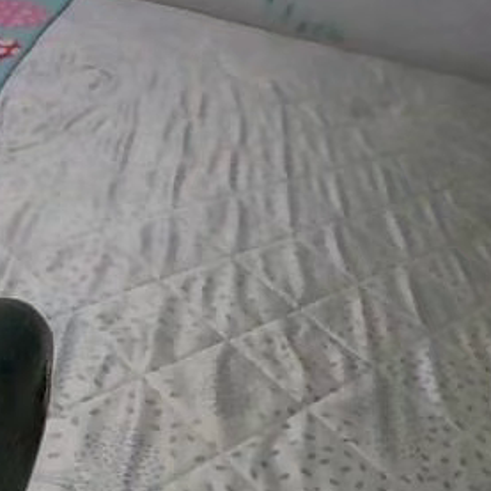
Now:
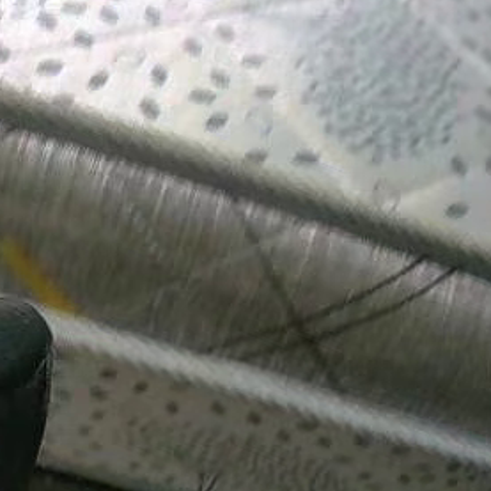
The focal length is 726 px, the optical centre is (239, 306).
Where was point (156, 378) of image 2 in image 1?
out of view
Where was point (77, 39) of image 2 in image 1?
out of view
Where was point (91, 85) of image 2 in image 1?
out of view
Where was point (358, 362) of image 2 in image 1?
out of view
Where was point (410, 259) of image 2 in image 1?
out of view
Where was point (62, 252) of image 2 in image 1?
out of view
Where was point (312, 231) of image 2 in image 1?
out of view
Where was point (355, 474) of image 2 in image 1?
out of view
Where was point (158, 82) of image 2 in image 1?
out of view
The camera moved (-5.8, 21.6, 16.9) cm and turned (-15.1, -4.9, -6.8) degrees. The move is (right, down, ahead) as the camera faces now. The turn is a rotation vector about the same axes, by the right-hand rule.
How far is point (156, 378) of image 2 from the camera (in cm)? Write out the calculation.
In image 1: out of view, so can't triangulate
Depth by eye ≈ 26.5 cm
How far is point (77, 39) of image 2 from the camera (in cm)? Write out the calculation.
In image 1: out of view, so can't triangulate
Depth by eye ≈ 24.7 cm
